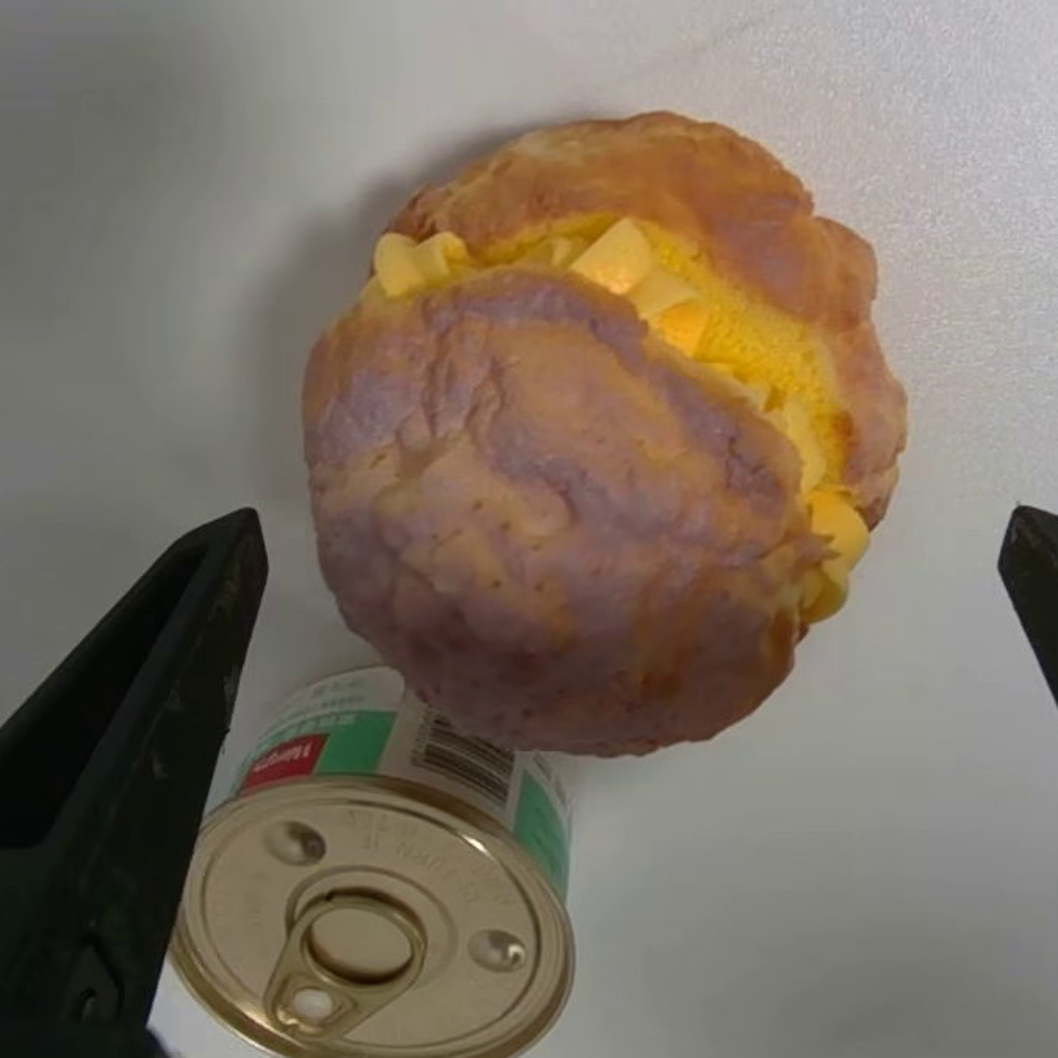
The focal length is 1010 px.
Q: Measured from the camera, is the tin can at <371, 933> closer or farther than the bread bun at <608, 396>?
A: Farther
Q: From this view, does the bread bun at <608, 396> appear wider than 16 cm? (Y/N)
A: N
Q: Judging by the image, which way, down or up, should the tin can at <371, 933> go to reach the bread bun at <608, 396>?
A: Up
